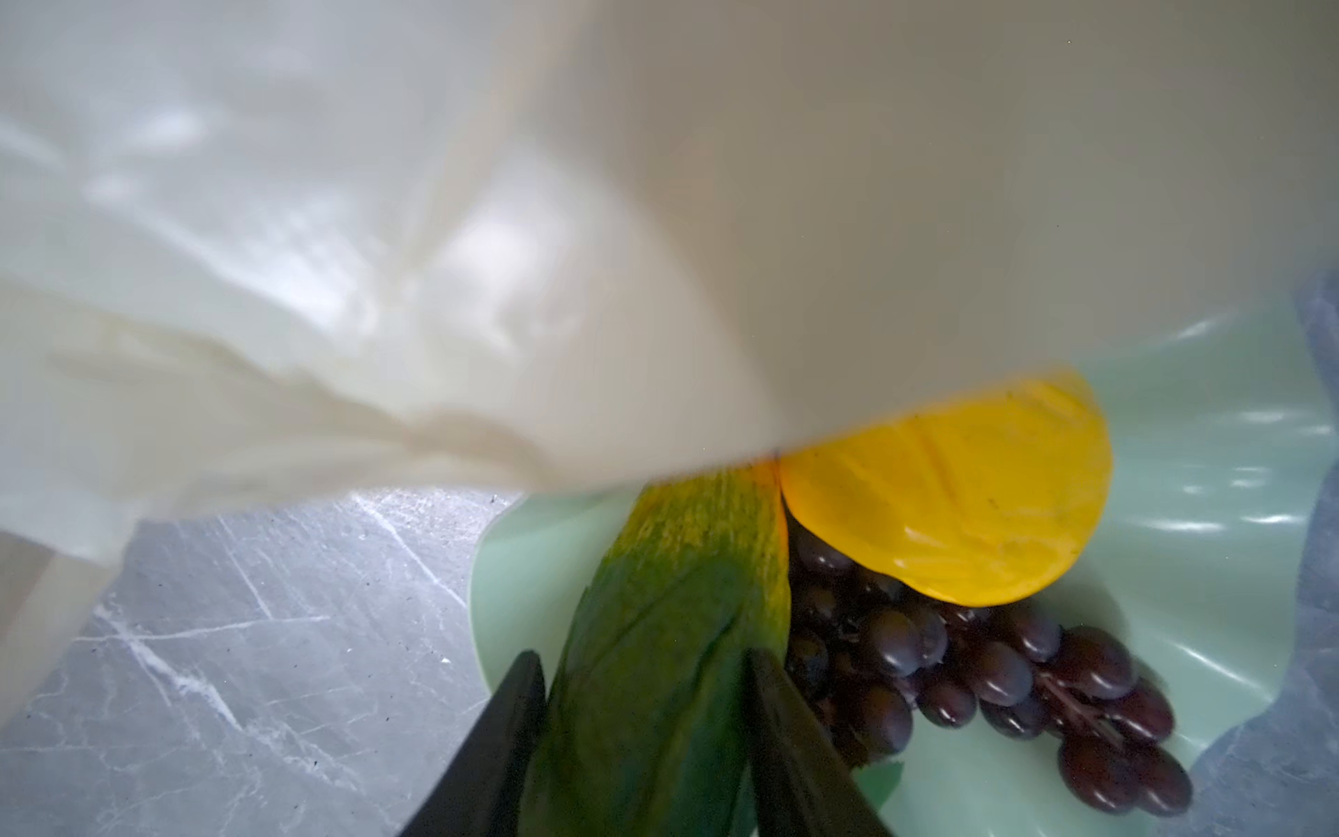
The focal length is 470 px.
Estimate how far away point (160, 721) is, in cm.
18.4
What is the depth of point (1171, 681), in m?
0.15
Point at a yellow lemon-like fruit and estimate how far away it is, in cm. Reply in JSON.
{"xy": [959, 498], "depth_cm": 10.1}
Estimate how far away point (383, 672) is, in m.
0.19
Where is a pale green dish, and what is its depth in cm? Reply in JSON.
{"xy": [1183, 577], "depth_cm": 14.3}
